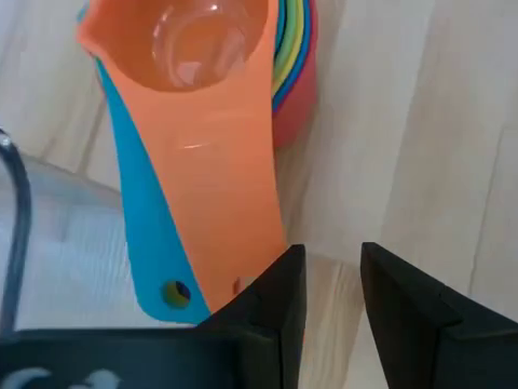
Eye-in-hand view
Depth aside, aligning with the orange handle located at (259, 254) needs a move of 0.9 inches left and 0.1 inches up.
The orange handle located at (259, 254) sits 4.2 inches from the camera.
